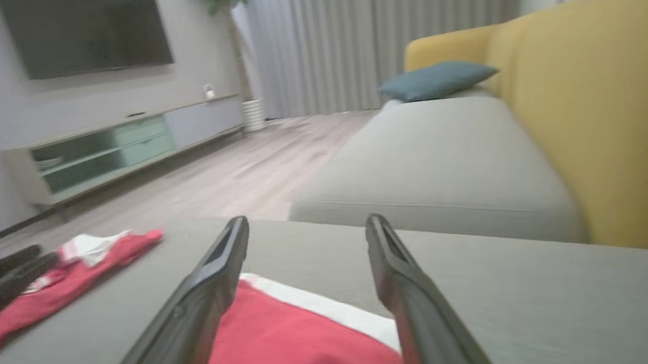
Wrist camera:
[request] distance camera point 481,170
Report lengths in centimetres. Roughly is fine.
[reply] 61
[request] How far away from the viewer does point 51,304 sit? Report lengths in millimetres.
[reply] 341
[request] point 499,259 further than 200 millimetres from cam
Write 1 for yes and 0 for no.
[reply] 1
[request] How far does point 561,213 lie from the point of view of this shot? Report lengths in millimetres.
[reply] 504
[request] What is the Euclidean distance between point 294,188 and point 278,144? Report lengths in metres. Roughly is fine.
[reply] 1.24
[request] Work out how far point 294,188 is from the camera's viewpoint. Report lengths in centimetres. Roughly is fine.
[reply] 166
